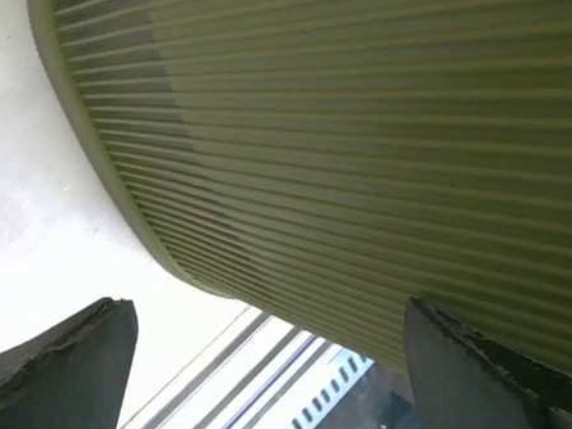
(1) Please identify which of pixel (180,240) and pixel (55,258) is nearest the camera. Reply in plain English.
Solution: Pixel (180,240).
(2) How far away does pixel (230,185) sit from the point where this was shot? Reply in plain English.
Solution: It's about 177 millimetres away.
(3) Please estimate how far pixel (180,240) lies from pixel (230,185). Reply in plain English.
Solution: That's roughly 66 millimetres.
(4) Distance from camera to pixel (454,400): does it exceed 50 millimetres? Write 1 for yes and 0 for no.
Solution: 1
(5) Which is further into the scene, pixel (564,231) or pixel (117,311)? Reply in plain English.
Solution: Pixel (117,311).
